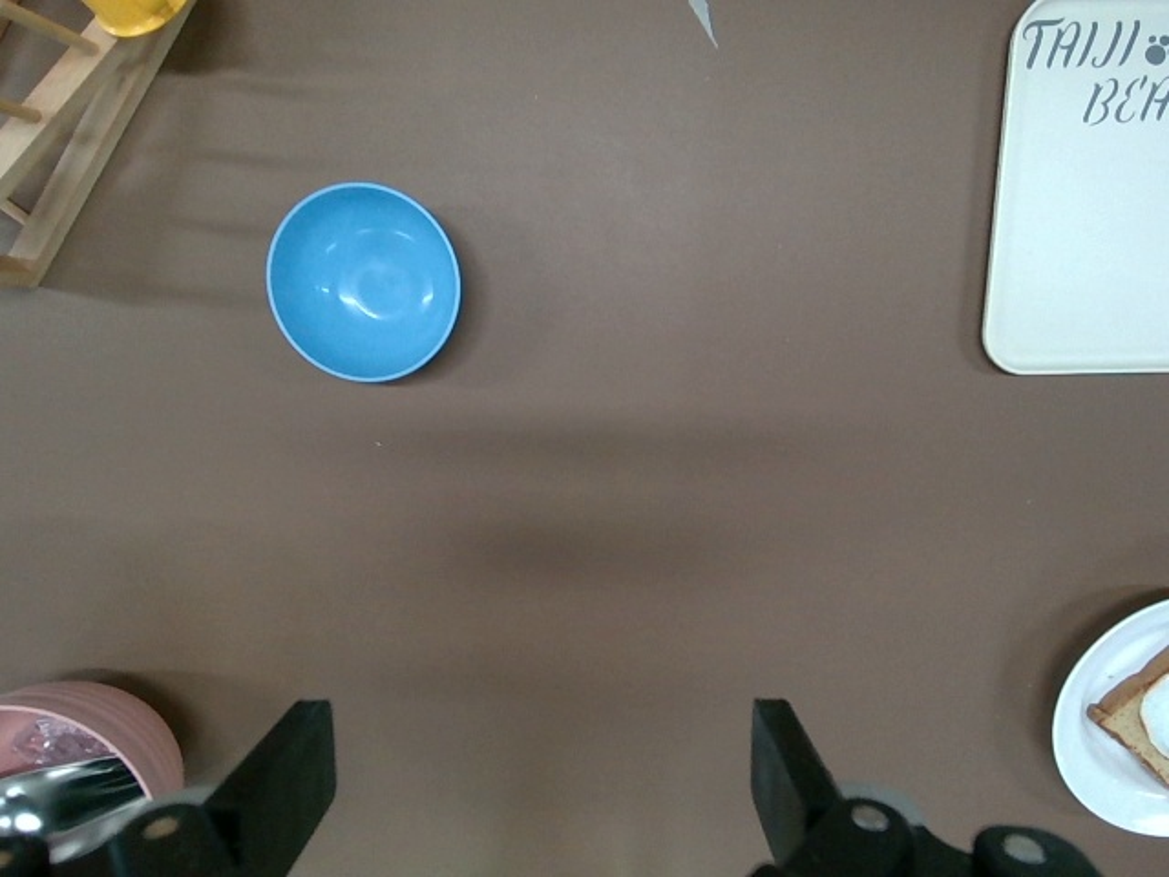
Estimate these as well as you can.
<question>A puck slides from the blue bowl at (362, 265) horizontally toward the right border of the image. Will it go over the image's central vertical line?</question>
<answer>Yes</answer>
<question>If you pull the blue bowl at (362, 265) toward the centre of the photo, on which side of it are you, left or right?</question>
<answer>Right</answer>
<question>If I flick the white plate at (1105, 777) sideways toward whichever left-or-right border of the image is closest, does it go right or left?</question>
<answer>Right</answer>
<question>After a pan to centre the white plate at (1105, 777) that stops halfway, on which side of centre does the white plate at (1105, 777) remain, right or left?</question>
<answer>Right</answer>
